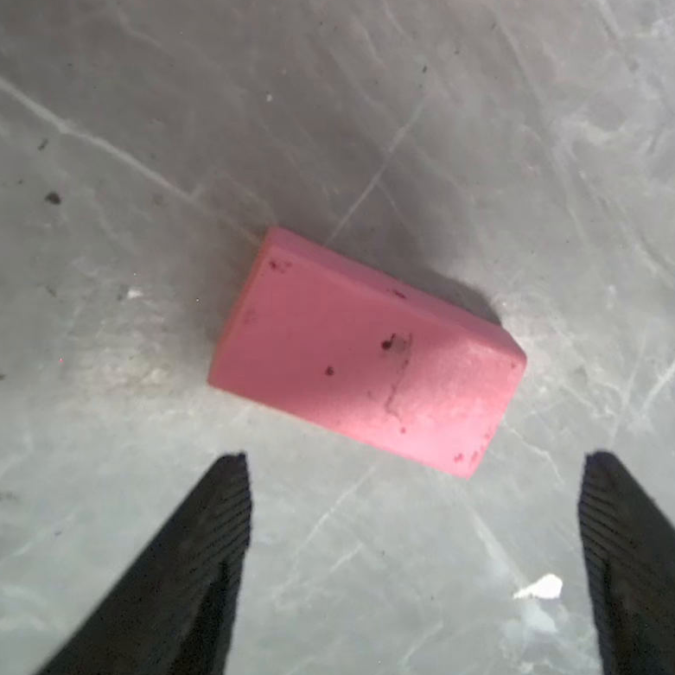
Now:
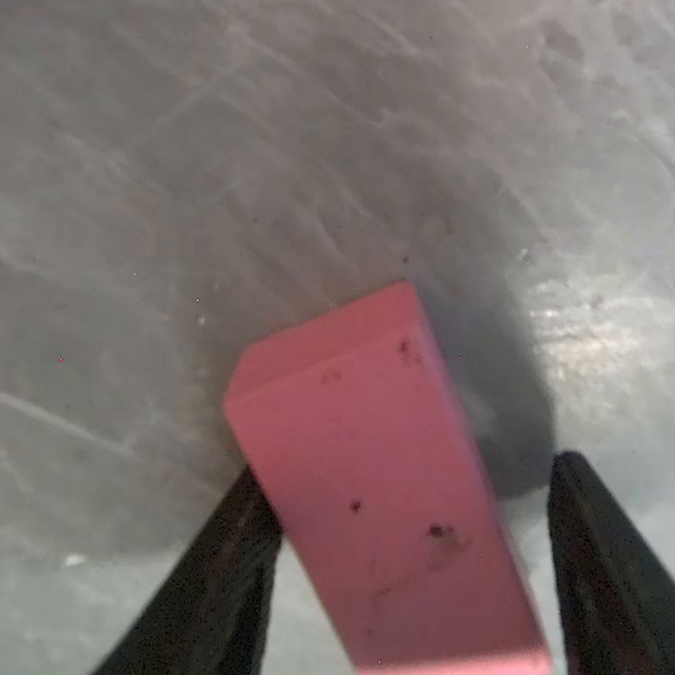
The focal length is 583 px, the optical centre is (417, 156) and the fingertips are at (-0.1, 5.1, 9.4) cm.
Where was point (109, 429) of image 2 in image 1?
[183, 180]
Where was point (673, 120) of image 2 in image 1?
out of view
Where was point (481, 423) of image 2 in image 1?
[466, 205]
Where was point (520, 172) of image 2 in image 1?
[509, 16]
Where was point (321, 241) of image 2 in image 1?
[367, 46]
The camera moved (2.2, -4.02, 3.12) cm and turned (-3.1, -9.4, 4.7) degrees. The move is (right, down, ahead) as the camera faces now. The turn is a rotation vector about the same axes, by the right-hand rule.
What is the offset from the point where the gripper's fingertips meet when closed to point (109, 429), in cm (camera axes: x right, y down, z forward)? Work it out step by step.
In image 1: (183, 180)
Lens distortion: small
Without the rotation = (183, 180) rotated by (3.1, 9.4, -4.7) degrees = (290, 162)
Parallax in y = 162 − 429 = -267 px
Pixels from centre = 162 − 156 = 6 px
Depth = (focal length × move down − pixels from centre × move ahead) ÷ parallax = (583 × (-4.02) − 6 × 3.12) ÷ (-267) = (-2343.66 − 18.72) ÷ (-267) = -2362.38 ÷ (-267) = 8.8 cm
Right of the camera ≈ -4.7 cm
Down from the camera ≈ 3.9 cm
From the fingertips = (right, down, depth) − fingertips = (-4.7, 3.9, 8.8) − (-0.1, 5.1, 9.4) = (-4.6, -1.2, -0.6) cm
If I closed now, would that point be between the fingertips? maybe
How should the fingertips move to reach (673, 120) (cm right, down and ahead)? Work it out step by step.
In image 1: out of view, so can't triangulate
Depth ≈ 8.9 cm
Right of the camera = (x − centre x) × depth ÷ focal length = (673 − 417) × 8.9 ÷ 583 = 3.9 cm
Down from the camera = (y − centre y) × depth ÷ focal length = (120 − 156) × 8.9 ÷ 583 = -0.5 cm
From the fingertips = (right, down, depth) − fingertips = (3.9, -0.5, 8.9) − (-0.1, 5.1, 9.4) = (4.0, -5.6, -0.5) cm
If I closed now, would that point be between the fingertips? no
